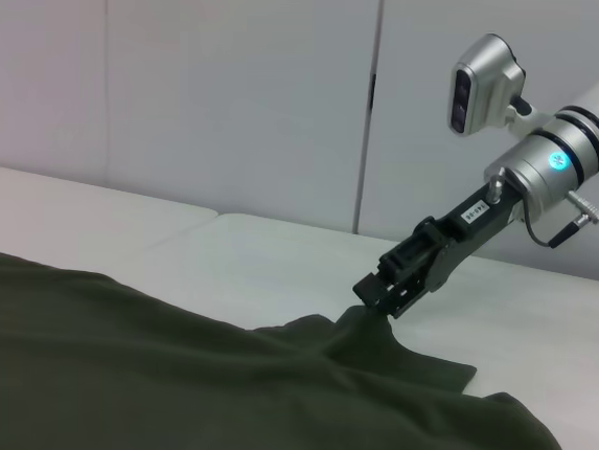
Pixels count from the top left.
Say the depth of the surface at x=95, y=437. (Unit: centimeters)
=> The camera sees the surface at x=95, y=437 at a depth of 37.3 centimeters.
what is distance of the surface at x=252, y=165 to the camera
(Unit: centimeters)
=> The depth of the surface at x=252, y=165 is 87.8 centimeters.
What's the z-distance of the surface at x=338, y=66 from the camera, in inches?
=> The surface at x=338, y=66 lies at roughly 31.8 inches from the camera.
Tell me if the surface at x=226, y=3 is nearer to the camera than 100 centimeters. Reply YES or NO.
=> YES
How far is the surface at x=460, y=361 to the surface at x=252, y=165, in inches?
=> As the crow flies, the surface at x=460, y=361 to the surface at x=252, y=165 is 17.8 inches.
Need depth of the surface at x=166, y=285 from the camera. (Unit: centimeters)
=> The surface at x=166, y=285 is at a depth of 61.1 centimeters.
